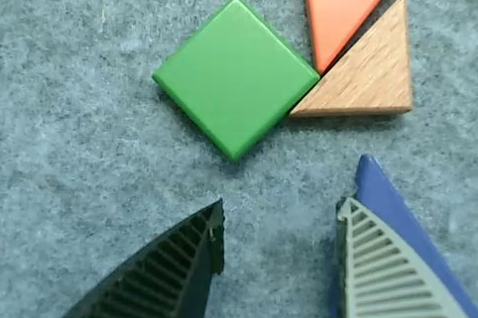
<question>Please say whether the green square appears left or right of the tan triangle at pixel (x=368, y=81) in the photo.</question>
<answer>left</answer>
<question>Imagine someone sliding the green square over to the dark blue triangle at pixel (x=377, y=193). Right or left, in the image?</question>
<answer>right</answer>
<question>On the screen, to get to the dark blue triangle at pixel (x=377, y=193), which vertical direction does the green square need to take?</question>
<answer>down</answer>
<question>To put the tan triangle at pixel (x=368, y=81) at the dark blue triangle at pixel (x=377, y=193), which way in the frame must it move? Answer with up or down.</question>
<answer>down</answer>
